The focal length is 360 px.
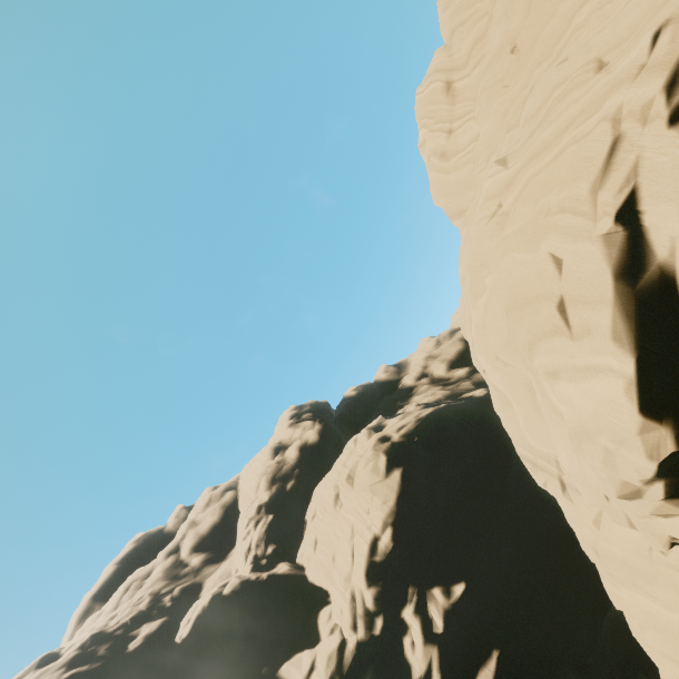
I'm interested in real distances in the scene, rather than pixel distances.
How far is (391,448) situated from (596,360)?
4501cm

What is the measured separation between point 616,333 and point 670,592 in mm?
13989

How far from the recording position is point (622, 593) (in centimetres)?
1778

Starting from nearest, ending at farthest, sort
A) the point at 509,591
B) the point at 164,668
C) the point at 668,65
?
1. the point at 668,65
2. the point at 509,591
3. the point at 164,668

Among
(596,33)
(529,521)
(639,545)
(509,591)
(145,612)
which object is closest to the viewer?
(596,33)

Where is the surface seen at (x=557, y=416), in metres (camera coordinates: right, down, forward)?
(7.51, 2.69, 12.37)

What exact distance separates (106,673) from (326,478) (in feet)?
135

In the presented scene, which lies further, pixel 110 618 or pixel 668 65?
pixel 110 618

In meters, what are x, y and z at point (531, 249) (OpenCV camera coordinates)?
(5.92, -2.75, 11.12)

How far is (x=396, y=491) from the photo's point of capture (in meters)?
45.5

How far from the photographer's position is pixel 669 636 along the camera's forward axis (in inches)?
608

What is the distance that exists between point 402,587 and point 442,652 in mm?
6785

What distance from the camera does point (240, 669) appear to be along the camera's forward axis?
46.6 metres

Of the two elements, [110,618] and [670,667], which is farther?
[110,618]

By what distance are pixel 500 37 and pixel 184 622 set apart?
74005 mm

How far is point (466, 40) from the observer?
870 inches

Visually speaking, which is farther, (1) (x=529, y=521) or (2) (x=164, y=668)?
(2) (x=164, y=668)

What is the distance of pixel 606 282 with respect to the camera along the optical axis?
9.29 metres

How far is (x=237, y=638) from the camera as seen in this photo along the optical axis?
51498mm

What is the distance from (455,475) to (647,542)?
36.1m

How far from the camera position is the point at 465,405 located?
5794 cm

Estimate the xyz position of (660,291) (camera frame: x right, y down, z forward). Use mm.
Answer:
(7967, -1192, 8966)

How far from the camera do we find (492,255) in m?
12.8
